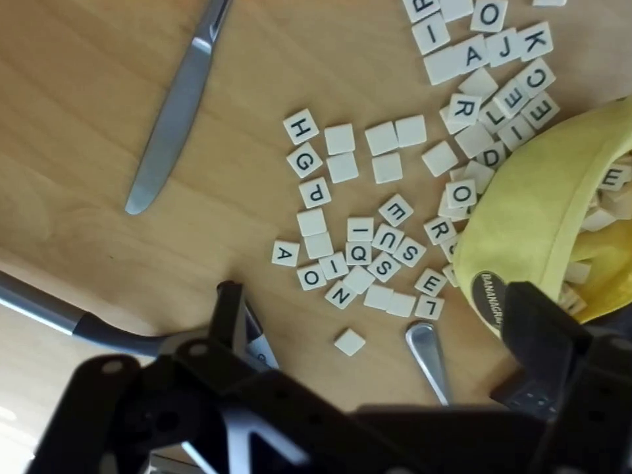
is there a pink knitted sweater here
No.
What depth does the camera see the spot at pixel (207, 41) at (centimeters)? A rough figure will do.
Around 30 centimeters.
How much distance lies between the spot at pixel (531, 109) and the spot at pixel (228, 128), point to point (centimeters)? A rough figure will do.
Around 20 centimeters.
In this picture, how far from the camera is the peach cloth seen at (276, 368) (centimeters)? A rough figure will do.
The camera can't see the peach cloth from here.
